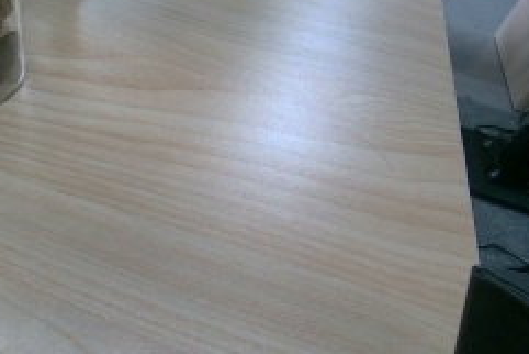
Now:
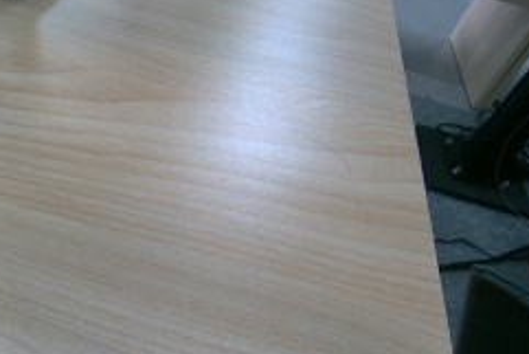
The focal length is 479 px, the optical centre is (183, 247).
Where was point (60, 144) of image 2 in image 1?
[98, 130]
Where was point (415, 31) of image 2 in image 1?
[458, 28]
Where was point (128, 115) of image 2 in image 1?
[166, 104]
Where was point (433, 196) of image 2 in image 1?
[472, 199]
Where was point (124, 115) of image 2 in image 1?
[162, 104]
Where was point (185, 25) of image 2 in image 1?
[226, 14]
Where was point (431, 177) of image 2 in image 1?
[472, 179]
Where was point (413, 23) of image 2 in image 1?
[456, 19]
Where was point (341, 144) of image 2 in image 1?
[383, 141]
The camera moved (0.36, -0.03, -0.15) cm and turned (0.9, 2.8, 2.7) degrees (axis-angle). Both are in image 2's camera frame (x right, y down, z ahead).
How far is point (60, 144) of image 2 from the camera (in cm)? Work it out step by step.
Same point in image 1: (98, 130)
Lens distortion: small
Without the rotation = (98, 130) rotated by (-0.9, -2.8, -2.7) degrees = (69, 141)
Disparity in x = 69 - 60 = 9 px, too small to triangulate
Depth by eye ≈ 16.9 cm
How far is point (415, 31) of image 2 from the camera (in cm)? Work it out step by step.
Same point in image 1: (458, 28)
Lens distortion: small
Without the rotation = (458, 28) rotated by (-0.9, -2.8, -2.7) degrees = (416, 31)
Disparity in x = 416 - 415 = 1 px, too small to triangulate
Depth by eye ≈ 203.0 cm
